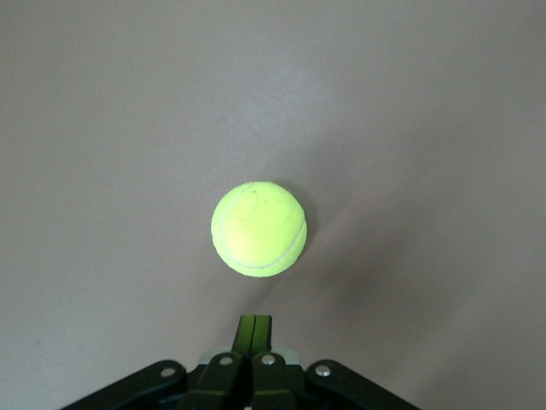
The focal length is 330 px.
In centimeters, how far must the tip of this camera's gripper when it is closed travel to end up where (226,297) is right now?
10.9

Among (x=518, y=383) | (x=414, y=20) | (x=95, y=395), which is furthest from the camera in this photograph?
(x=518, y=383)

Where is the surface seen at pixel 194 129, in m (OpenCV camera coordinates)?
(-0.063, -0.062, 0.257)

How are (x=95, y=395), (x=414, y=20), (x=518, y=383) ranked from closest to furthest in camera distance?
(x=95, y=395) < (x=414, y=20) < (x=518, y=383)

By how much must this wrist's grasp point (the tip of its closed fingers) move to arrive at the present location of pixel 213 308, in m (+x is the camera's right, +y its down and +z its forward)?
(-0.040, 0.020, 0.106)

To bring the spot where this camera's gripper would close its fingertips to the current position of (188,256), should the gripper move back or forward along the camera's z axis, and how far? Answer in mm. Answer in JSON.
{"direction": "forward", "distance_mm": 103}

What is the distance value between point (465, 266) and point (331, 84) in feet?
0.572

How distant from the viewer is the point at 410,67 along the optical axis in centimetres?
24.5

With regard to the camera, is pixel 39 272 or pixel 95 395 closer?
pixel 95 395

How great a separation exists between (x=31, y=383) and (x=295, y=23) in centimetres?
36.9

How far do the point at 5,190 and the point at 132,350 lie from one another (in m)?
0.169

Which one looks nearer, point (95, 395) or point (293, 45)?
point (95, 395)

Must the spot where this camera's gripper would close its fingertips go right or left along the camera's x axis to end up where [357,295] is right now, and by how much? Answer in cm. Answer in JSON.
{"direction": "right", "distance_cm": 7.5}

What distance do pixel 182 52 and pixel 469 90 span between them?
21.9 cm

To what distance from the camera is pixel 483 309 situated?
25.9 cm

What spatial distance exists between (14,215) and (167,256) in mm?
132

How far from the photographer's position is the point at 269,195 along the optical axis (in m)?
0.221

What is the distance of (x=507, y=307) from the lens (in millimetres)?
258

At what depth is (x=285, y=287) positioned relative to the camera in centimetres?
26.6

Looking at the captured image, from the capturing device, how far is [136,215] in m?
0.266

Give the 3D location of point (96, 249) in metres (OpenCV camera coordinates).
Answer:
(-0.147, 0.034, 0.270)

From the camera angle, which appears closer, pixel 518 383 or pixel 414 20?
pixel 414 20

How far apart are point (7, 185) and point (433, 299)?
14.05 inches

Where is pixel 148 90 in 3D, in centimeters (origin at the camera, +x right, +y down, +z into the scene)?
(-9.9, -9.2, 25.6)

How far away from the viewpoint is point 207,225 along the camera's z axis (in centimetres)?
26.4

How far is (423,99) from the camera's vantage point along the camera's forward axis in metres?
0.247

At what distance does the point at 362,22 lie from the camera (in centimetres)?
24.4
